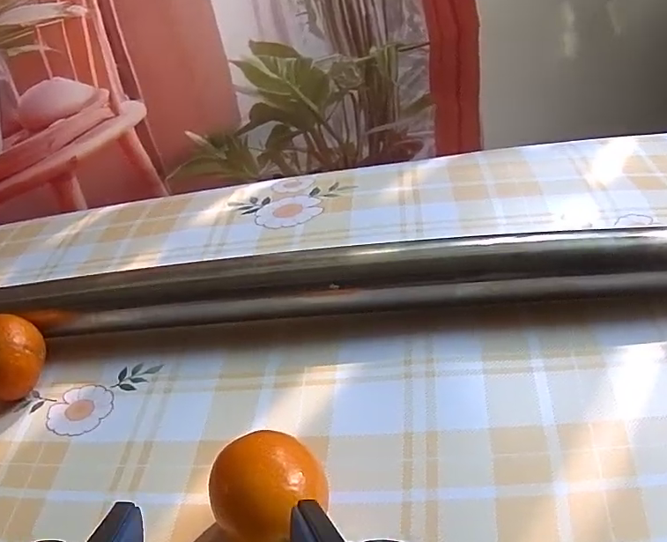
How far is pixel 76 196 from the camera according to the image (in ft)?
2.317

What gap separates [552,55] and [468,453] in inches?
48.22

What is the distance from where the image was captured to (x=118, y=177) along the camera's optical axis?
734 millimetres

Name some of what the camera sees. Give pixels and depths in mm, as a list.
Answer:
- bench (555, 451): 205 mm
- lone orange (269, 493): 175 mm

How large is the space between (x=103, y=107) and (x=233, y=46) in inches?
6.68

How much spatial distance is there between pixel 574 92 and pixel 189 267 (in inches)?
47.78

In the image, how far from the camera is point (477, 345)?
253mm

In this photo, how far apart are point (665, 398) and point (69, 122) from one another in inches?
25.49

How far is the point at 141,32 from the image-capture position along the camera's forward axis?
0.681 meters

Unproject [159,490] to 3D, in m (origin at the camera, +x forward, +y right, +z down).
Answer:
(0.216, -0.060, 0.077)

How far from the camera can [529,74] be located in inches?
50.19

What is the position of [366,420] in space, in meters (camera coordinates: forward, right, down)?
(0.230, 0.012, 0.053)

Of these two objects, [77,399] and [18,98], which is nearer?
[77,399]

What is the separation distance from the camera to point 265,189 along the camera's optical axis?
0.402m

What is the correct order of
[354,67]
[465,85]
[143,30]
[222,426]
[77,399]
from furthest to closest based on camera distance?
[465,85], [354,67], [143,30], [77,399], [222,426]

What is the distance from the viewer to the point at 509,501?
0.632ft

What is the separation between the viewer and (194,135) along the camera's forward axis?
2.538 ft

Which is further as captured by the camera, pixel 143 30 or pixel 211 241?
pixel 143 30
